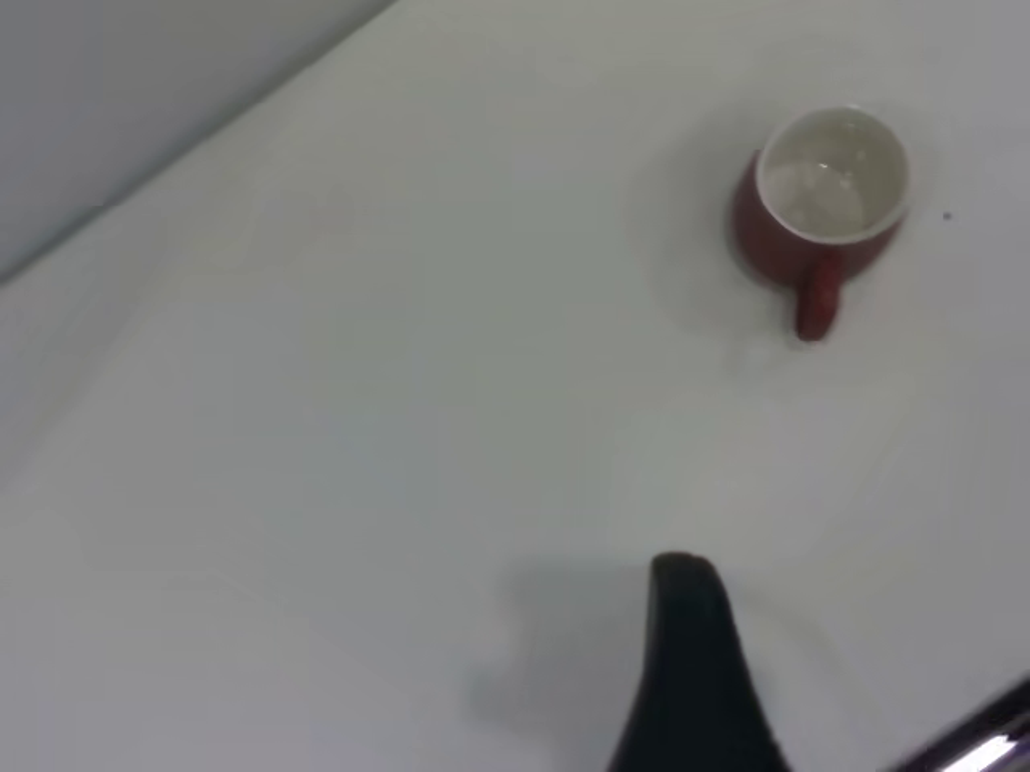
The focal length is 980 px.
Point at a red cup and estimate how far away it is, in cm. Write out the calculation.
Pixel: (821, 201)
Edges: (749, 166), (877, 255)
Apparent span = √((877 − 749)² + (255 − 166)²) = 156 px
Actual span ≈ 8.9 cm
Distance = focal length × actual span ÷ apparent span = 980 × 8.9 ÷ 156 = 55.9 cm
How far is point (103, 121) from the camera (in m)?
0.626
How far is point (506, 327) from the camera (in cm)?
63.5
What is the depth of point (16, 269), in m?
0.682
